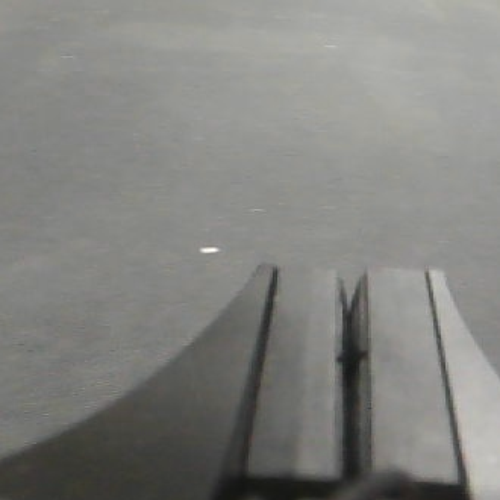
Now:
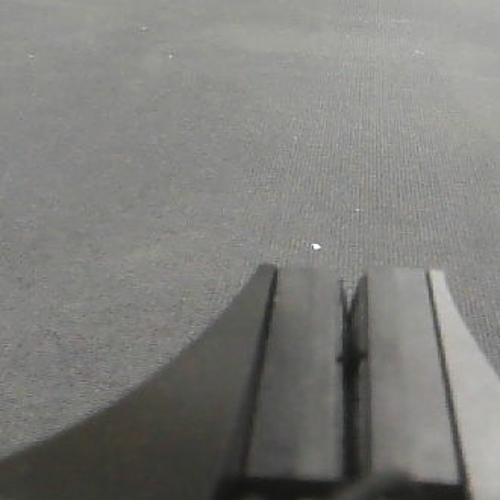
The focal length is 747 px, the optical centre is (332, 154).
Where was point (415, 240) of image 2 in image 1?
[314, 239]
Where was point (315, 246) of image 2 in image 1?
[210, 249]
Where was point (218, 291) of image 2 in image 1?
[100, 303]
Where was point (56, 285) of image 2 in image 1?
out of view
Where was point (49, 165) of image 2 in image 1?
out of view
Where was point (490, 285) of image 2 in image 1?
hidden
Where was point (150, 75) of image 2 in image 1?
[47, 76]
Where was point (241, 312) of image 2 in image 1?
on the gripper
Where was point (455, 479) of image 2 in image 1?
on the gripper
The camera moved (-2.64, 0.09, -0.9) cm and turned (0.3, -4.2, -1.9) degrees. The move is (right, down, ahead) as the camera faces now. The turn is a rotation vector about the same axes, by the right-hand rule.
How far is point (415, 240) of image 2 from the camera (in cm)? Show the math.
Match in image 1: (314, 239)
Lens distortion: small
Corrected for the turn = (314, 239) rotated by (-0.3, 4.2, 1.9) degrees = (366, 243)
Parallax in x = 366 - 415 = -49 px
Pixels from centre = 366 - 332 = 34 px
Depth = (focal length * move right - pixels from centre * move ahead) / parallax = (747 * (-2.64) - 34 * (-0.9)) / (-49) = (-1972.08 - (-30.6)) / (-49) = -1941.48 / (-49) = 39.6 cm
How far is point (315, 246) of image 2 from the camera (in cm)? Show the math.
Match in image 1: (210, 249)
Lens distortion: small
Corrected for the turn = (210, 249) rotated by (-0.3, 4.2, 1.9) degrees = (262, 249)
Parallax in x = 262 - 315 = -53 px
Pixels from centre = 262 - 332 = -70 px
Depth = (focal length * move right - pixels from centre * move ahead) / parallax = (747 * (-2.64) - (-70) * (-0.9)) / (-53) = (-1972.08 - 63) / (-53) = -2035.08 / (-53) = 38.4 cm
